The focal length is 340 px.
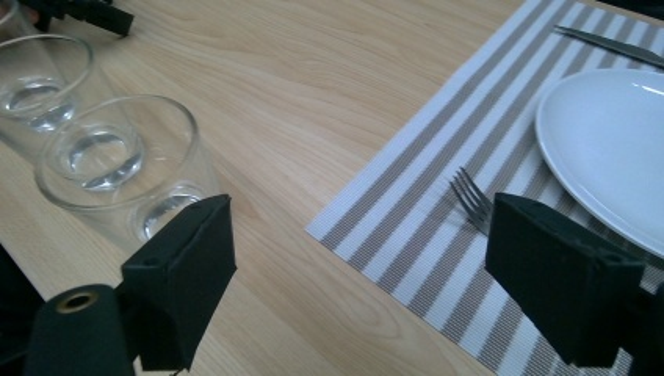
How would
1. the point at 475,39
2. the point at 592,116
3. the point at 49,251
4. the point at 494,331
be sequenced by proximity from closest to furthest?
1. the point at 494,331
2. the point at 49,251
3. the point at 592,116
4. the point at 475,39

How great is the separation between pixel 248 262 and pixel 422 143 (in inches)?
6.49

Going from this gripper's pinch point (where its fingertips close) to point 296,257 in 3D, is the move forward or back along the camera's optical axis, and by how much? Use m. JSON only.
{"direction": "forward", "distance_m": 0.109}

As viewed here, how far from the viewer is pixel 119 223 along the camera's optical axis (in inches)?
6.21

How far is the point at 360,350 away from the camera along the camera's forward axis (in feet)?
0.626

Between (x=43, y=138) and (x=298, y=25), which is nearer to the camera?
(x=43, y=138)

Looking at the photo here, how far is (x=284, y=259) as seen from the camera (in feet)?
0.723

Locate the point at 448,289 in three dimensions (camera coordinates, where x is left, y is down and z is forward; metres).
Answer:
(-0.073, 0.063, 0.211)

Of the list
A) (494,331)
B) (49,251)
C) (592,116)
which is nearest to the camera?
(494,331)

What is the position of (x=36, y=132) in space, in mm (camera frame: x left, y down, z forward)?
(171, -32, 196)

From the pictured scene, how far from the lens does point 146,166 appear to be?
0.852 ft

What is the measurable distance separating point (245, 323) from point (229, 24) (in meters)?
0.323

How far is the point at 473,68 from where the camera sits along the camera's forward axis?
33.7cm

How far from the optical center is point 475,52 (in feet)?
1.160

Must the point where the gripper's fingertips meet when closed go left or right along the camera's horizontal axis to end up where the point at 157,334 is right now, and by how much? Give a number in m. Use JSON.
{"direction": "left", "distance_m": 0.042}

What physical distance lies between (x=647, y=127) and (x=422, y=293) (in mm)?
256

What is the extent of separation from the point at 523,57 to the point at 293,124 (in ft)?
0.828

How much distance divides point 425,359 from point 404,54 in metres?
0.284

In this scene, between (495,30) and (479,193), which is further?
(495,30)

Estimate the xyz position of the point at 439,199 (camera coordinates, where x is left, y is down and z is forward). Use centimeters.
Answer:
(-7.8, 0.9, 24.8)

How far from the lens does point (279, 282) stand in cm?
21.2

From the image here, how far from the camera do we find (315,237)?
23.0 centimetres

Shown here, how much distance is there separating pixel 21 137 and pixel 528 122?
1.197 feet

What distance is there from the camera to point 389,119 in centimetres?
29.4

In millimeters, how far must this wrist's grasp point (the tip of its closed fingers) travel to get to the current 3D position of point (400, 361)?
121

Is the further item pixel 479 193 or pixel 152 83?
pixel 152 83

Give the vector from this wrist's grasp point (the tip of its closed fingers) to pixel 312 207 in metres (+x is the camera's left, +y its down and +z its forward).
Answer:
(0.022, 0.008, 0.131)
